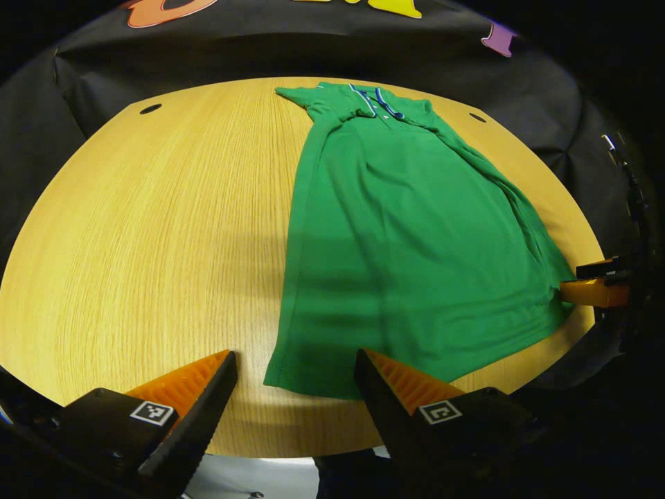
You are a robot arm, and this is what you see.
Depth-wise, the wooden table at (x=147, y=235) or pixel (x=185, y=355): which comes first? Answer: Pixel (x=185, y=355)
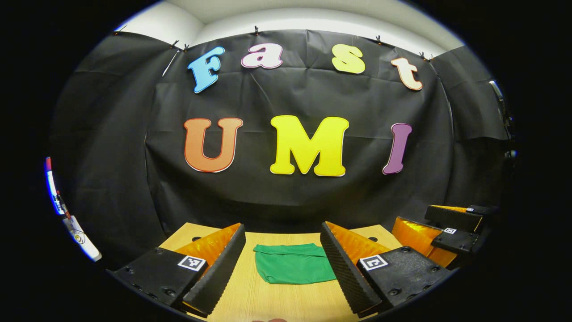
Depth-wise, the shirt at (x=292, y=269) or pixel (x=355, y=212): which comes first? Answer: The shirt at (x=292, y=269)
